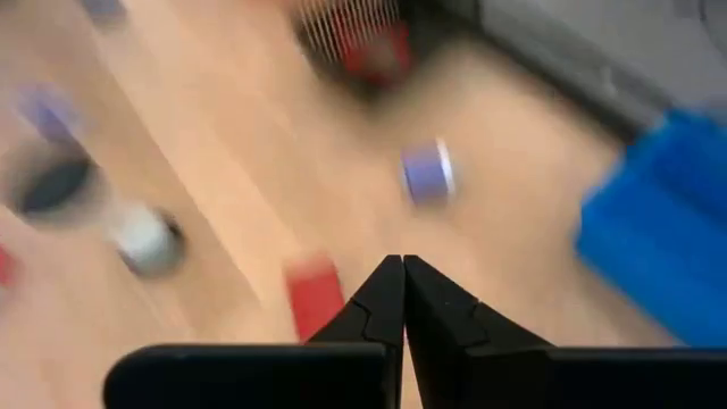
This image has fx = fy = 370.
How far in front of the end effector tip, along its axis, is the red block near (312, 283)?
Around 11.4 cm forward.
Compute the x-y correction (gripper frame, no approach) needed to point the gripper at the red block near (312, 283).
The gripper should go 4.5 cm left and 7.6 cm down.
